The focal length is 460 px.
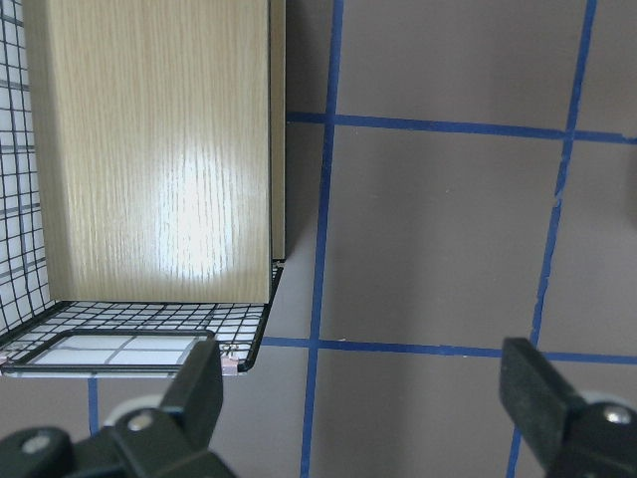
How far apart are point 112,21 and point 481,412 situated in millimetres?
519

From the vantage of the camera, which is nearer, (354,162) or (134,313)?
(134,313)

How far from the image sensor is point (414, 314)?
492 millimetres

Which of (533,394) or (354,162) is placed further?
(354,162)

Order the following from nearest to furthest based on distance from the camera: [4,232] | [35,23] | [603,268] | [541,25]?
[35,23] < [4,232] < [541,25] < [603,268]

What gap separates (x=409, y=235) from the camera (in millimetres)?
482

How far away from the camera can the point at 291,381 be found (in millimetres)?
501

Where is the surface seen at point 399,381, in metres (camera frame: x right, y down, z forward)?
(0.085, 0.153, 0.502)

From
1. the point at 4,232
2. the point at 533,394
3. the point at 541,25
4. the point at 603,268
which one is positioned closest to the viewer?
the point at 533,394

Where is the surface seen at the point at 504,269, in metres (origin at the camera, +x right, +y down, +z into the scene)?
(0.193, 0.030, 0.486)

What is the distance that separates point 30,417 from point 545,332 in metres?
0.567

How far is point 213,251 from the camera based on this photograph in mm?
406

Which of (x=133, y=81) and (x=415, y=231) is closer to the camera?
(x=133, y=81)

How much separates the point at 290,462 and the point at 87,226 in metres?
0.329

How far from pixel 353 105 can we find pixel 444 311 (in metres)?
0.235

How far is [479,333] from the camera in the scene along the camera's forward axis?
1.624 feet

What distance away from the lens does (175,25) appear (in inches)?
14.79

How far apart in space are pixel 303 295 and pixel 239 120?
19.1cm

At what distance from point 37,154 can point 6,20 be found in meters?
0.113

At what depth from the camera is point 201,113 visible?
38.7 cm

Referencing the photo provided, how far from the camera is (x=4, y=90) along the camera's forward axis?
1.264ft

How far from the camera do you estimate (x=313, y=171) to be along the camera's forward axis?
470 mm

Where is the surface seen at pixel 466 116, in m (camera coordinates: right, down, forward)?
(0.147, -0.126, 0.467)
